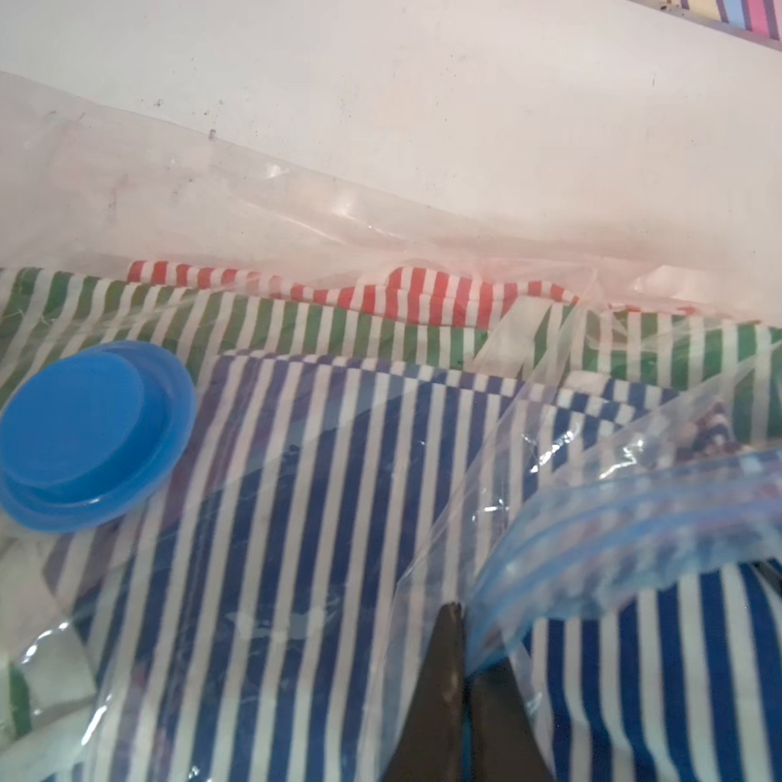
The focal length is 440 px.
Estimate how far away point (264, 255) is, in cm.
19.1
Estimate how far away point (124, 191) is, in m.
0.192
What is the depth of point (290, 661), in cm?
13.2
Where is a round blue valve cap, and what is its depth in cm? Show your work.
Location: (98, 421)
Opposite edges: (61, 359), (122, 513)
Size in pixels = sqrt((122 - 61)^2 + (513 - 359)^2) = 166 px
Physical size ≈ 4.4 cm
Distance = focal length * physical size / size in pixels = 440 * 4.4 / 166 = 11.7 cm
